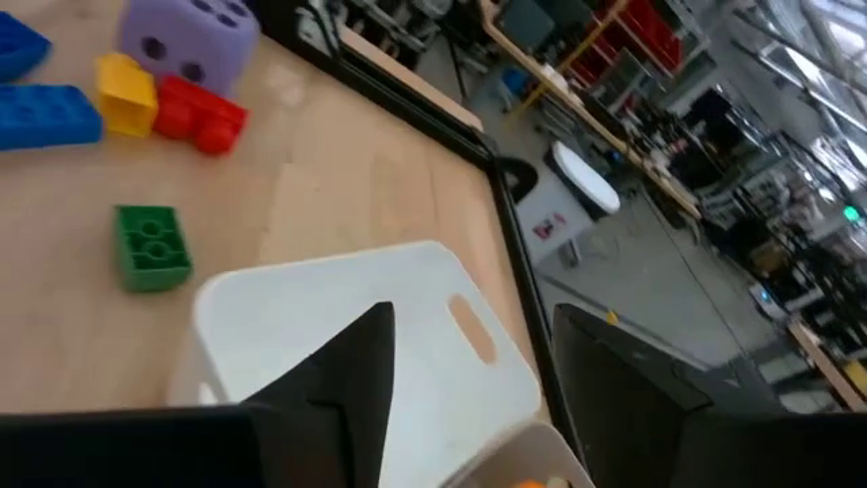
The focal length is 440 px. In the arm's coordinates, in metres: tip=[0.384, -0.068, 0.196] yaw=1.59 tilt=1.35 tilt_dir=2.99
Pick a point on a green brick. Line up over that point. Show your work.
Green brick: at (155, 262)
Where the gripper would land: below the image
Offset right in the image ≈ -0.092 m
Offset up in the image ≈ 0.116 m
Image right, in the arm's axes = (cos(yaw), sin(yaw)) = (cos(1.59), sin(1.59)) = (-0.019, 1.000)
Image up, in the arm's axes = (-sin(yaw), cos(yaw)) = (-1.000, -0.019)
Move = offset right · image right + offset up · image up = -0.092 · (-0.019, 1.000) + 0.116 · (-1.000, -0.019) = (-0.114, -0.094) m
Target = tip + move = (0.384, -0.068) + (-0.114, -0.094) = (0.270, -0.162) m
Length of the move = √((-0.114)² + (-0.094)²) = 0.148 m
Lined up before the move (within 0.02 m)? 0.148 ≥ 0.02, so no
